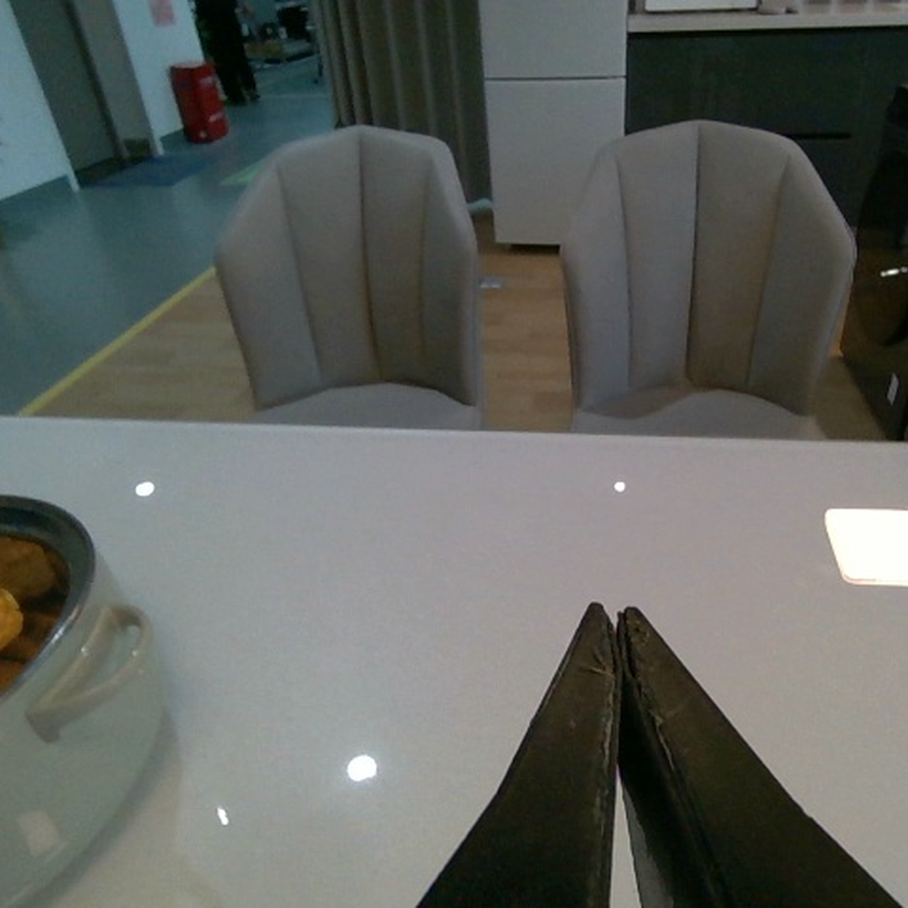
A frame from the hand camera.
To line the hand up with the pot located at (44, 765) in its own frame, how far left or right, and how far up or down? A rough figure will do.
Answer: left by 26 cm / down by 25 cm
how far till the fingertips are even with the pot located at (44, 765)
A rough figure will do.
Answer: 17 cm
